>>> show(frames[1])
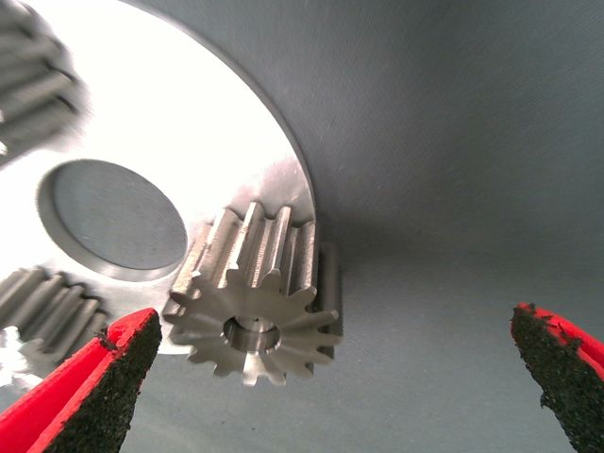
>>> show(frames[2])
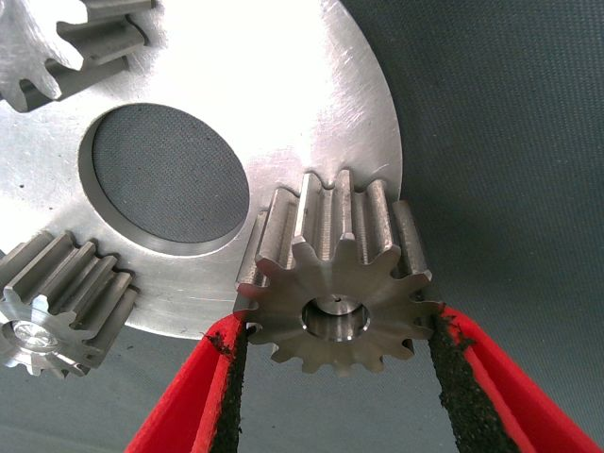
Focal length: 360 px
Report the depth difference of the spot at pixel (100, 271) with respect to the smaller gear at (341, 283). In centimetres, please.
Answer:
3.2 centimetres, approximately.
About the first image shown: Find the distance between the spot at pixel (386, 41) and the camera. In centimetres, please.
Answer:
About 9.0 centimetres from the camera.
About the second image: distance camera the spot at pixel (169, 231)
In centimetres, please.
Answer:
Maybe 11.8 centimetres.
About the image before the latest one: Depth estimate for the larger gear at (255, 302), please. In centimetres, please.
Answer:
Its depth is about 9.3 centimetres.
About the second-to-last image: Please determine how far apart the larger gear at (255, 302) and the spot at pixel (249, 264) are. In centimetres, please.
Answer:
Best guess: 1.0 centimetres.
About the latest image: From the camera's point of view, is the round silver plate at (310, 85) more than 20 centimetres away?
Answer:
Nope.
